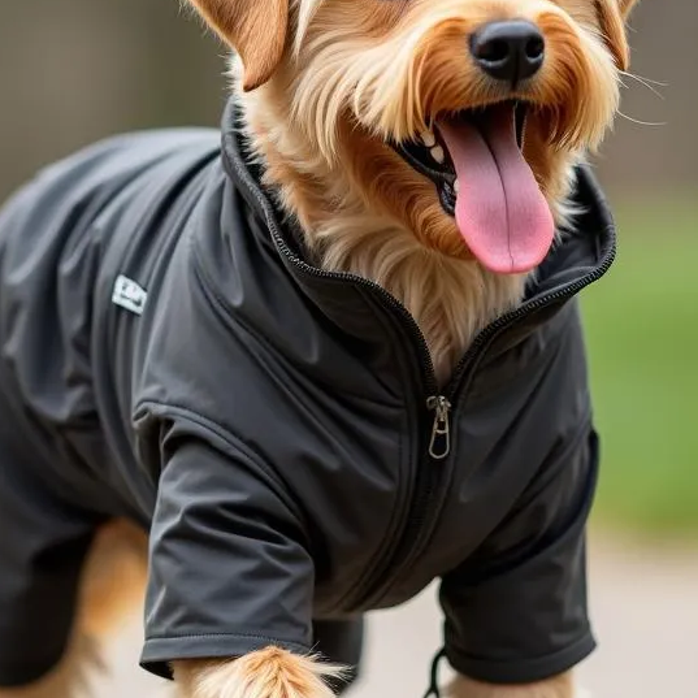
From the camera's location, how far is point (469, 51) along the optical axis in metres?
3.86

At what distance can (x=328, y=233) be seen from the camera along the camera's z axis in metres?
4.21

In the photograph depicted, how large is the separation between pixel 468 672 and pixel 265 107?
3.81 ft

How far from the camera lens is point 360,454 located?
13.2 ft

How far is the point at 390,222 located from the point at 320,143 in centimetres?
20

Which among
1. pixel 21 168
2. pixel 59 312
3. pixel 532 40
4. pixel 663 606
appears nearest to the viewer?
pixel 532 40

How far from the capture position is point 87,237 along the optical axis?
4849 millimetres

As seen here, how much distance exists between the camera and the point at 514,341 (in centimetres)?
414

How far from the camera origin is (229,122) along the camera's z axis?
4366 millimetres

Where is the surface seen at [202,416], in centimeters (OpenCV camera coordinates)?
(-26, 12, 399)

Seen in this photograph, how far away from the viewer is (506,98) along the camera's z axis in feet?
12.8

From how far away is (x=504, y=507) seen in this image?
4168 millimetres

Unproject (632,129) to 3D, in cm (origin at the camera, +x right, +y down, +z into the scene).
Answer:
(412, -319, 3274)

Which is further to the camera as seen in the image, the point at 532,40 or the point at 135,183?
the point at 135,183

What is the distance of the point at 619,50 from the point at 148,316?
1.05 meters

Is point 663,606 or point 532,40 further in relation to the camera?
point 663,606

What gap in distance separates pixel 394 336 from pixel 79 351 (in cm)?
91

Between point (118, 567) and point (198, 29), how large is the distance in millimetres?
24468

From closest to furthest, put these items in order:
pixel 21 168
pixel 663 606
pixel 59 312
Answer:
pixel 59 312 → pixel 663 606 → pixel 21 168

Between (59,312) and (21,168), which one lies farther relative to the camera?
(21,168)

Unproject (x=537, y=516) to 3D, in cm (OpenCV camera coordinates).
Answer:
(36, 32, 425)

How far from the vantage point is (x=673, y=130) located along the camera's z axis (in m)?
33.5

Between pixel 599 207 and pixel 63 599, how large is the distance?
1.52 m
